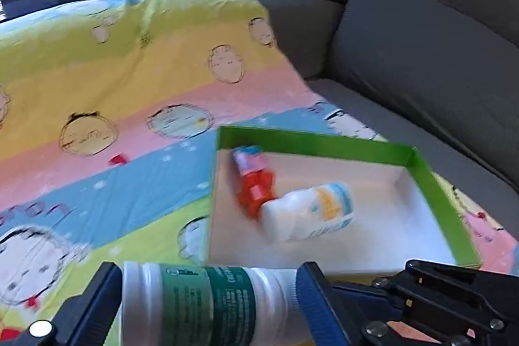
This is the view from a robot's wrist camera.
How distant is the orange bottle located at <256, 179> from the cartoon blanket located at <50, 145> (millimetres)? 335 mm
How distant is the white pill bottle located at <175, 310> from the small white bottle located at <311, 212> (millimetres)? 229 mm
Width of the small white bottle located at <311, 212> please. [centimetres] 5.0 cm
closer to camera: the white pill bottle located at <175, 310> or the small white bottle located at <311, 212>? the white pill bottle
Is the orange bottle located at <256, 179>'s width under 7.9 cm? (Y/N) Y
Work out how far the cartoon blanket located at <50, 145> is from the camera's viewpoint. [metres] 0.442 m
